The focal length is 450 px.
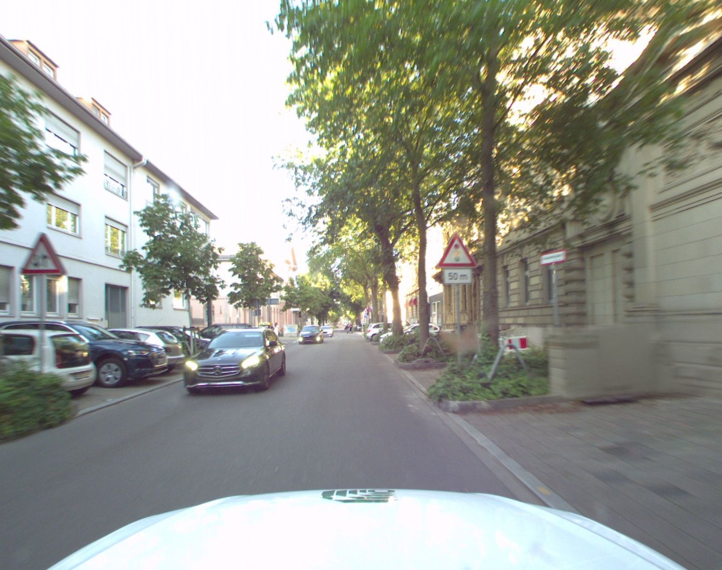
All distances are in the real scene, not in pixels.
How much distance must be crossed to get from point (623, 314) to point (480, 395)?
9.01 m

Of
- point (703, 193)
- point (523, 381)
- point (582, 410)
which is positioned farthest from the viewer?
point (703, 193)

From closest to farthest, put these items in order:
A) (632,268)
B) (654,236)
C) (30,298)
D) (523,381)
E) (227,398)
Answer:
(523,381)
(227,398)
(654,236)
(632,268)
(30,298)

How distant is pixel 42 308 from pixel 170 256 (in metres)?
5.39

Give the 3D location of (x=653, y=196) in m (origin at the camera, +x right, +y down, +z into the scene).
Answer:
(7.67, -2.25, 12.26)

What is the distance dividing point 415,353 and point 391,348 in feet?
20.7

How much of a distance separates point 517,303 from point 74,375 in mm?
18493

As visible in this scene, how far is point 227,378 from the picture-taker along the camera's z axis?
387 inches

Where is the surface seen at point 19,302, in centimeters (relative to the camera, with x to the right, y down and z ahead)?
(-1210, 67, 1583)

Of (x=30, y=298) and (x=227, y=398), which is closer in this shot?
(x=227, y=398)

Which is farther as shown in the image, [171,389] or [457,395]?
[171,389]

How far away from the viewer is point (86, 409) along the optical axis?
27.7ft

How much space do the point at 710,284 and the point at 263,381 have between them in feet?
33.8

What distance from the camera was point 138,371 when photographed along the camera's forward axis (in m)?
11.0

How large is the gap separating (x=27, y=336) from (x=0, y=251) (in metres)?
8.77

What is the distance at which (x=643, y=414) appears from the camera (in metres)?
6.39

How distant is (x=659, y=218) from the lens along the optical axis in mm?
12021

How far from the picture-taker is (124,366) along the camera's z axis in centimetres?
1114

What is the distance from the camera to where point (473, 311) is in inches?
1179

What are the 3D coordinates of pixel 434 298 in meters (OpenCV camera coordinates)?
(7.07, 1.46, 43.98)

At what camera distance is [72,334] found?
9492mm

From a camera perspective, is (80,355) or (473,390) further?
(80,355)

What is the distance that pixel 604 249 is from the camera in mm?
15073
